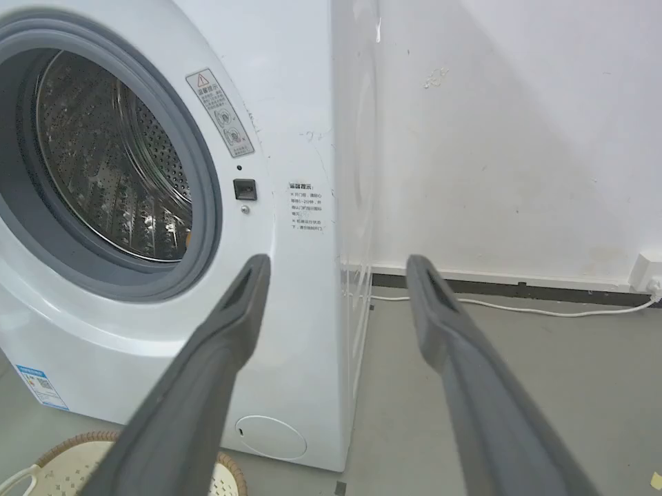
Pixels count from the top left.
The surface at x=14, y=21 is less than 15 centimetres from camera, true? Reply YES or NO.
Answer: NO
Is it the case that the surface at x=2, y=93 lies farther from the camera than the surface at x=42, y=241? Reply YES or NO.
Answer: NO
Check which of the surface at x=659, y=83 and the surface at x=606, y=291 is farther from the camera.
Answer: the surface at x=606, y=291
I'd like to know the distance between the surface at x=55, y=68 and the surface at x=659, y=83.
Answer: 105.0 centimetres
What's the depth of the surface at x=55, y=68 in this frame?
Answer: 44.4 centimetres
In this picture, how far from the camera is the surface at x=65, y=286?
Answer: 48.6 centimetres
